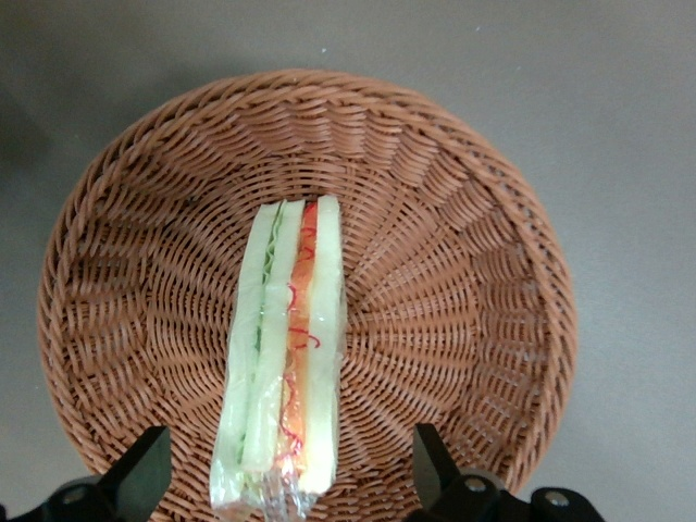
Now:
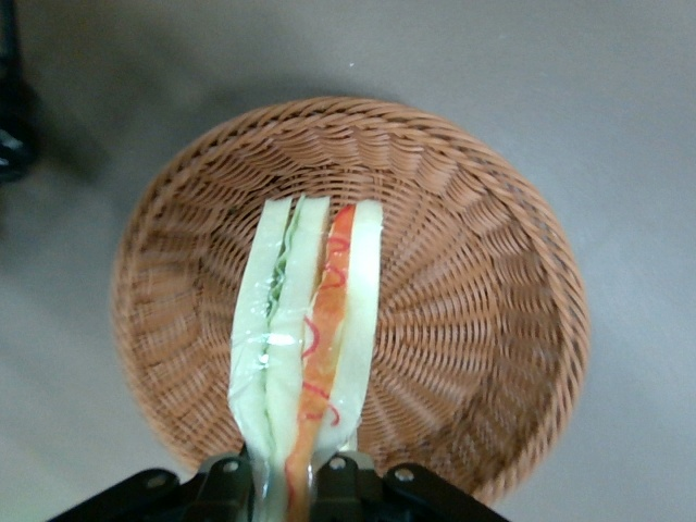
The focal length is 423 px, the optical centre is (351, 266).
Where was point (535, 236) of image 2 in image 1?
[520, 222]
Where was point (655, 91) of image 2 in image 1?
[624, 91]
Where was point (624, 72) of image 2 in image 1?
[595, 70]
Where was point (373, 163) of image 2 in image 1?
[346, 151]
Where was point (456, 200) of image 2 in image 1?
[434, 191]
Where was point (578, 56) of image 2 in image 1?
[551, 52]
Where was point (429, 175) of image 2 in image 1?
[405, 162]
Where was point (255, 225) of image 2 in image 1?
[213, 219]
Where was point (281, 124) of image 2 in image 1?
[247, 96]
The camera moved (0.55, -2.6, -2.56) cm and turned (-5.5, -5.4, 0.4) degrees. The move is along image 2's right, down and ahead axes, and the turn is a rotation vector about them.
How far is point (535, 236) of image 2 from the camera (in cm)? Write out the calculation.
In image 1: (520, 222)
Lens distortion: small
With the camera's turn undone = (520, 222) rotated by (5.5, 5.4, -0.4) degrees = (571, 176)
Shift in y = 176 - 236 = -60 px
Pixels from centre = 176 - 266 = -90 px
Depth = (focal length * move down - pixels from centre * move ahead) / shift = (423 * (-2.6) - (-90) * (-2.56)) / (-60) = (-1099.8 - 230.4) / (-60) = -1330.2 / (-60) = 22.2 cm
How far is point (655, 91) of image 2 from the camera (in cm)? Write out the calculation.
In image 1: (624, 91)
Lens distortion: small
With the camera's turn undone = (624, 91) rotated by (5.5, 5.4, -0.4) degrees = (698, 24)
Shift in y = 24 - 91 = -67 px
Pixels from centre = 24 - 266 = -242 px
Depth = (focal length * move down - pixels from centre * move ahead) / shift = (423 * (-2.6) - (-242) * (-2.56)) / (-67) = (-1099.8 - 619.52) / (-67) = -1719.32 / (-67) = 25.7 cm
